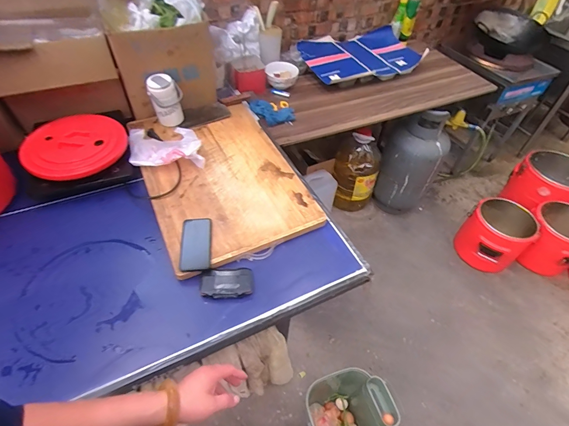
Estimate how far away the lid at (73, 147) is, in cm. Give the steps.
Opposite edges: (18, 158), (127, 136)
Physical span ≈ 35.4 cm
Span in pixels = sqrt((127 - 18)^2 + (158 - 136)^2) = 111 px
Focal length ≈ 330 px
Depth = focal length * physical span / span in pixels = 330 * 35.4 / 111 = 105.2 cm
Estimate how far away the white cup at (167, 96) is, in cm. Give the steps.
Opposite edges: (156, 73), (178, 126)
Physical span ≈ 20.1 cm
Span in pixels = sqrt((178 - 156)^2 + (126 - 73)^2) = 57 px
Depth = focal length * physical span / span in pixels = 330 * 20.1 / 57 = 116.4 cm
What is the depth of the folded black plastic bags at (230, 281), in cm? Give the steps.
Opposite edges: (200, 286), (254, 283)
Physical span ≈ 13.4 cm
Span in pixels = sqrt((254 - 200)^2 + (286 - 283)^2) = 54 px
Depth = focal length * physical span / span in pixels = 330 * 13.4 / 54 = 81.9 cm
